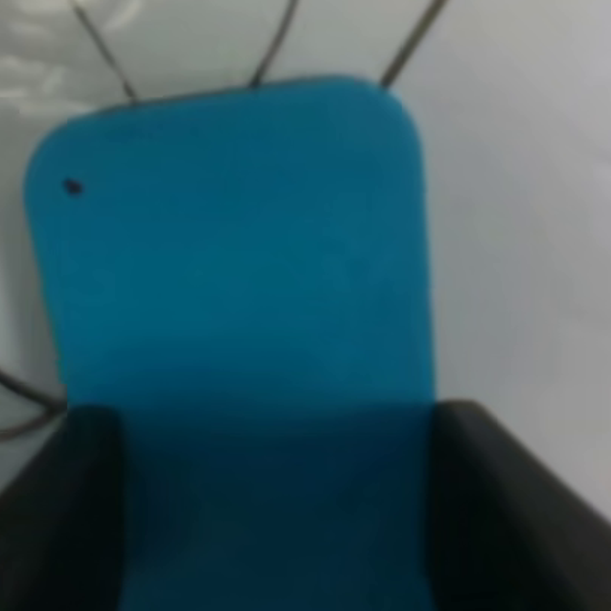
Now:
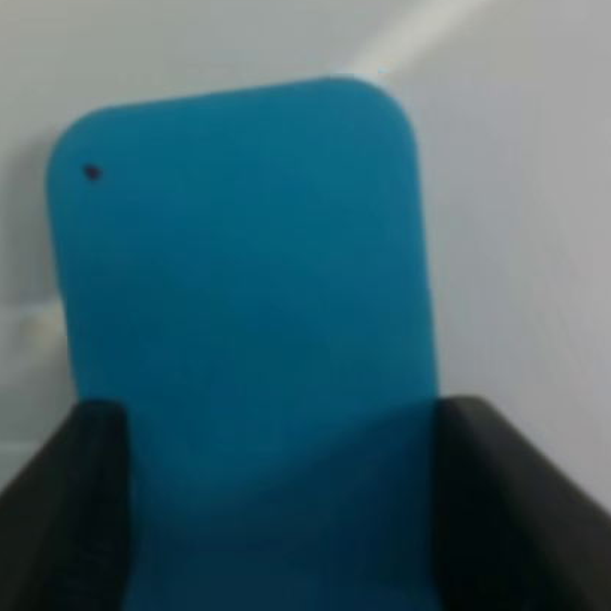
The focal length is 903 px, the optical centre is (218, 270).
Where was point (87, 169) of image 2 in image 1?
moved
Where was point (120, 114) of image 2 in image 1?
moved
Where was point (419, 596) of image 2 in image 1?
moved
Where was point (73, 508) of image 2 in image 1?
on the gripper
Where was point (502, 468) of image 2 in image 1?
on the gripper
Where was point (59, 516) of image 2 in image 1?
on the gripper
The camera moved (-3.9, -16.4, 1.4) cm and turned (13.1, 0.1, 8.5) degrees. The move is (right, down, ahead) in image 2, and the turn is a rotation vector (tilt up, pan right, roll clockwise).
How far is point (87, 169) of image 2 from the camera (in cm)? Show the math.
Same point in image 1: it moved, so can't triangulate
Estimated depth ≈ 11.8 cm
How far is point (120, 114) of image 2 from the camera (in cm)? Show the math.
Same point in image 1: it moved, so can't triangulate
Estimated depth ≈ 11.8 cm
